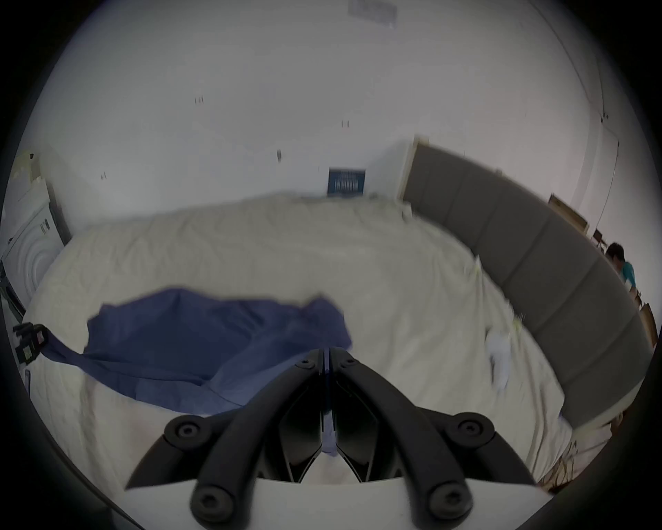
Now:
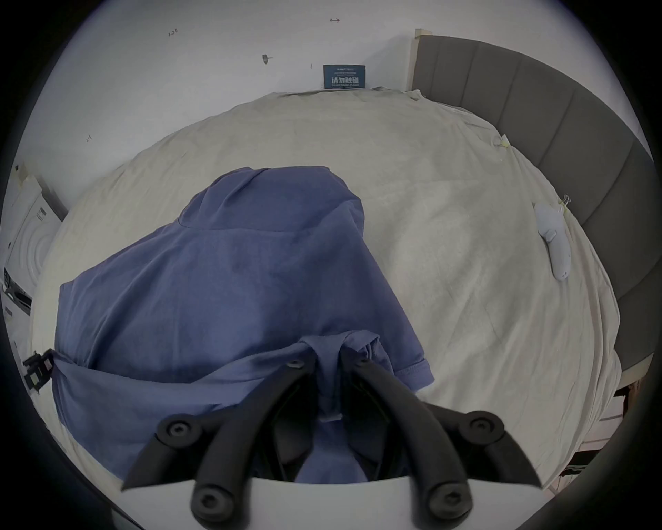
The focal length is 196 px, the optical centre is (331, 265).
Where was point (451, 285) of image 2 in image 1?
hidden
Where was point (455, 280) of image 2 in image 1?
hidden
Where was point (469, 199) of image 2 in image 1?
[431, 350]
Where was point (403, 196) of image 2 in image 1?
[385, 357]
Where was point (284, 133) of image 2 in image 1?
[299, 274]
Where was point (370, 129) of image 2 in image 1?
[366, 277]
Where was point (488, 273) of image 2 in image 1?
[433, 404]
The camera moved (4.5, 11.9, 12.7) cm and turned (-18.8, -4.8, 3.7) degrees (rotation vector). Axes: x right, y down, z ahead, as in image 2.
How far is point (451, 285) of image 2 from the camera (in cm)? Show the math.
Match in image 1: hidden, so can't triangulate
Estimated depth: about 14.8 cm
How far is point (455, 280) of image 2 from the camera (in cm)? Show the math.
Match in image 1: hidden, so can't triangulate
Estimated depth: about 15.0 cm
